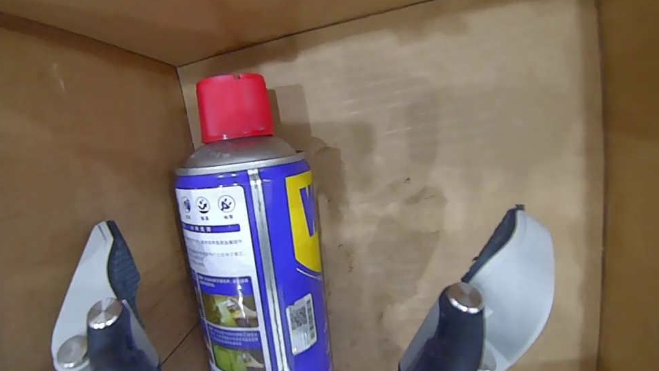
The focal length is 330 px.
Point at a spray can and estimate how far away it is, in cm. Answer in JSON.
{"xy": [244, 192], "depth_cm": 12.9}
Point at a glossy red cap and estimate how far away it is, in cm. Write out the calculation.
Pixel: (232, 102)
Edges: (199, 111), (269, 102)
Size in pixels = √((269 - 199)² + (111 - 102)²) = 71 px
Physical size ≈ 3.1 cm
Distance = focal length · physical size / size in pixels = 330 · 3.1 / 71 = 14.4 cm
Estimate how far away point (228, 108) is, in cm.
13.9
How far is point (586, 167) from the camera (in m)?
0.16
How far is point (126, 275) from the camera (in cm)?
10.3
